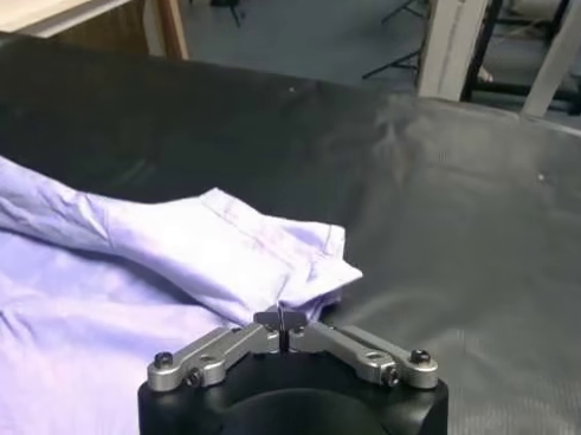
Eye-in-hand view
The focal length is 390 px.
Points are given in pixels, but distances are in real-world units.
As the crow flies, the point at 175,229 to the point at 192,39 is 299.9 cm.
Looking at the point at 192,39 and the point at 78,155, the camera sits closer to the point at 78,155.
Looking through the camera, the point at 554,66 is about 118.5 cm away.
The straight-line distance between the point at 78,155 and the point at 481,41 is 198.9 cm.
